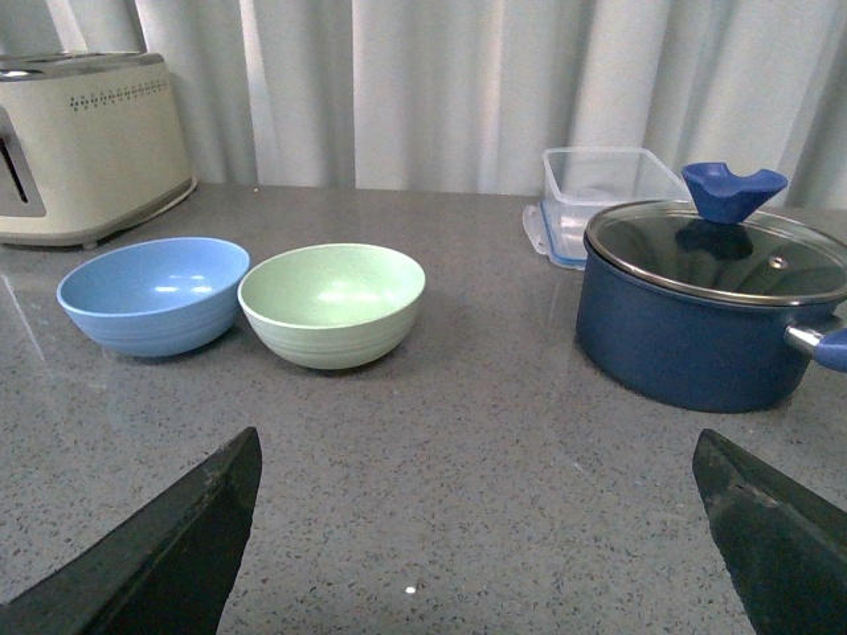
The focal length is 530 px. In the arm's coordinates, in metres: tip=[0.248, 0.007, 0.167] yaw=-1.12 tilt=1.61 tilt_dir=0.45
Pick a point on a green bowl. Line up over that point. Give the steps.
Green bowl: at (331, 307)
Spot straight below the gripper: below the picture
Error right in the picture ≈ -0.089 m
Error up in the picture ≈ 0.311 m
Picture right, in the arm's axes = (cos(yaw), sin(yaw)) = (cos(-1.12), sin(-1.12)) = (0.436, -0.900)
Picture up, in the arm's axes = (-sin(yaw), cos(yaw)) = (0.900, 0.436)
Move = error right · picture right + error up · picture up = -0.089 · (0.436, -0.900) + 0.311 · (0.900, 0.436) = (0.241, 0.216) m
Goal = tip + move = (0.248, 0.007) + (0.241, 0.216) = (0.489, 0.223) m
Length of the move = √(0.241² + 0.216²) = 0.324 m
Lined up to begin with (within 0.02 m)? 0.324 ≥ 0.02, so no
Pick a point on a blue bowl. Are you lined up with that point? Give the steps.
Blue bowl: at (156, 298)
Spot straight below the gripper: below the picture
Error right in the picture ≈ -0.236 m
Error up in the picture ≈ 0.320 m
Picture right, in the arm's axes = (cos(yaw), sin(yaw)) = (cos(-1.12), sin(-1.12)) = (0.436, -0.900)
Picture up, in the arm's axes = (-sin(yaw), cos(yaw)) = (0.900, 0.436)
Move = error right · picture right + error up · picture up = -0.236 · (0.436, -0.900) + 0.320 · (0.900, 0.436) = (0.185, 0.352) m
Goal = tip + move = (0.248, 0.007) + (0.185, 0.352) = (0.433, 0.359) m
Length of the move = √(0.185² + 0.352²) = 0.398 m
Lined up (within 0.02 m)? 0.398 ≥ 0.02, so no
